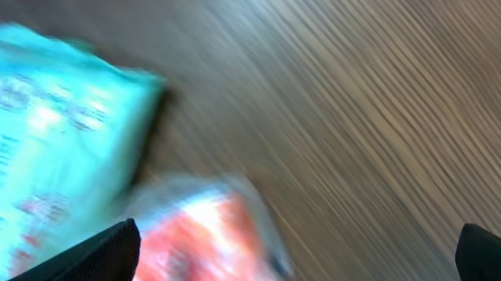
How much more must the gripper move forward for its fingers to be level with the teal packet at column 64, row 107? Measure in centimetres. Answer in JSON.
=> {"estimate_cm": 4.3}
How much should the claw move across and up or down to aim at the teal packet at column 64, row 107? Measure in centimetres. Answer in JSON. Positive means right and up.
=> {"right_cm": -8.9, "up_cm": 2.3}
